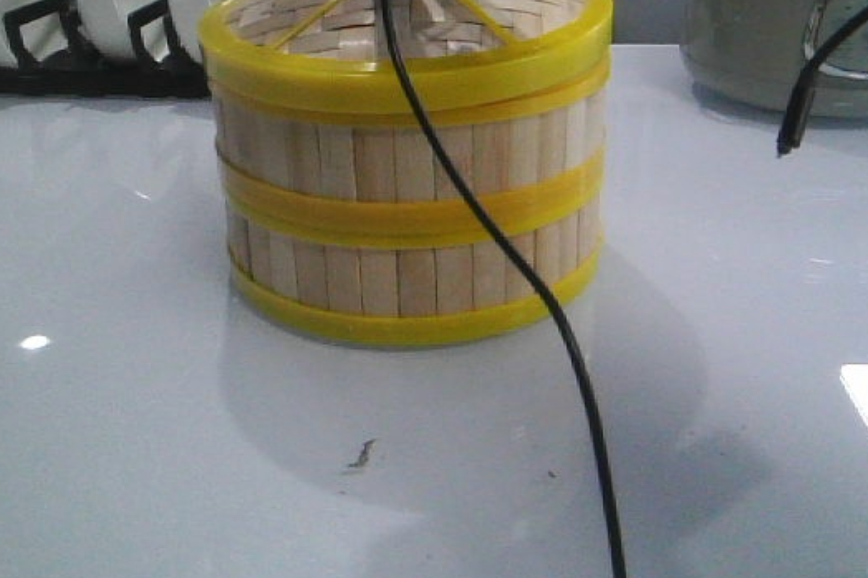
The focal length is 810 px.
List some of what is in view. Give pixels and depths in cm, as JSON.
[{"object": "black bowl rack", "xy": [53, 57], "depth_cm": 84.4}]
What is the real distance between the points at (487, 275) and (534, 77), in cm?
9.8
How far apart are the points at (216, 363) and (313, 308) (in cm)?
5.4
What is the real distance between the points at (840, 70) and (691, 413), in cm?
39.4
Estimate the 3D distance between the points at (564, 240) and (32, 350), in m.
0.27
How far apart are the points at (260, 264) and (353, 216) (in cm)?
7.3
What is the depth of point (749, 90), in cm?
68.9
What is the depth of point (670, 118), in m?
0.72
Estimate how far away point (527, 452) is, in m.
0.34
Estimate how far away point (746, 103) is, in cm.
70.5
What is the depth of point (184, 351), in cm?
40.5
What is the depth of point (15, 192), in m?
0.58
